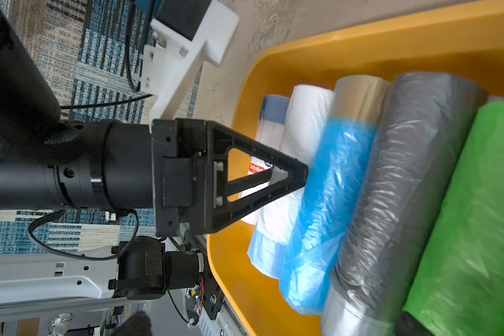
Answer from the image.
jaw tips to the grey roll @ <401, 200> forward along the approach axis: 1.9 inches
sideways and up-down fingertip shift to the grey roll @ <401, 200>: right: 2.6 inches; up: 0.9 inches
